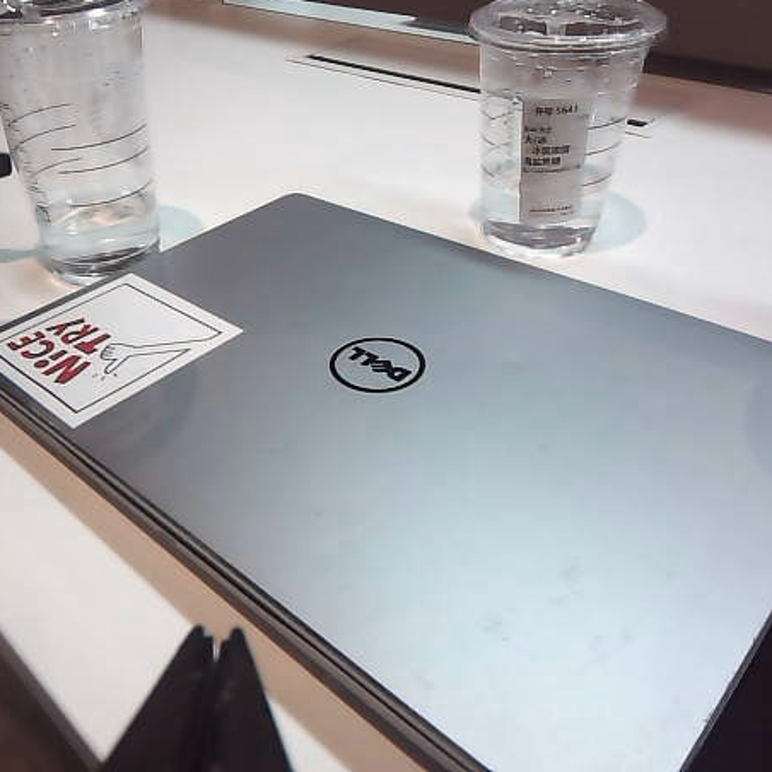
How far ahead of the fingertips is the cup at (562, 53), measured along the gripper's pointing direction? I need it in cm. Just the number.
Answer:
32.5
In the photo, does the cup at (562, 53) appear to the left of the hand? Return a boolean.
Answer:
False
